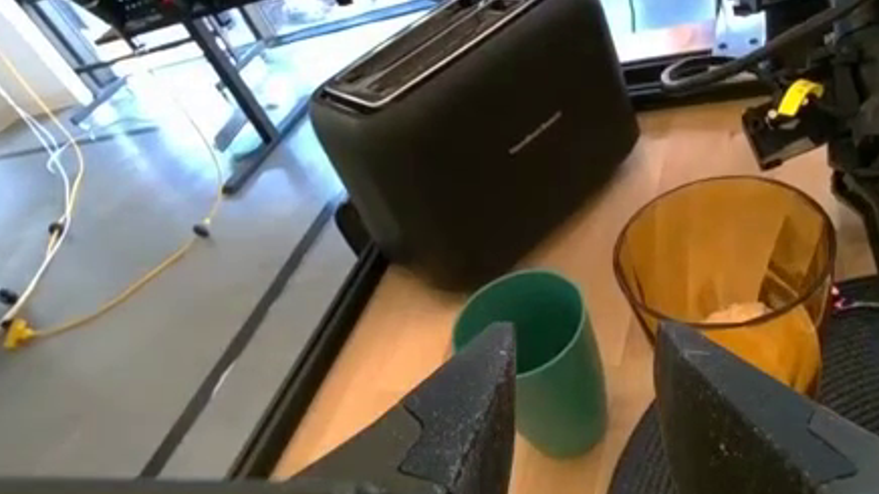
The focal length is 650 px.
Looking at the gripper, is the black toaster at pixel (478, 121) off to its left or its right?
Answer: left
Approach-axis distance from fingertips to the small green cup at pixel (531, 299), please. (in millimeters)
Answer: 252
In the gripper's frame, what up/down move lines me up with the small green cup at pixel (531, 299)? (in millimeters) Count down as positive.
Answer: 113
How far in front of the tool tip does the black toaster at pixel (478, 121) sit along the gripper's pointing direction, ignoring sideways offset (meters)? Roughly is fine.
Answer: 0.38
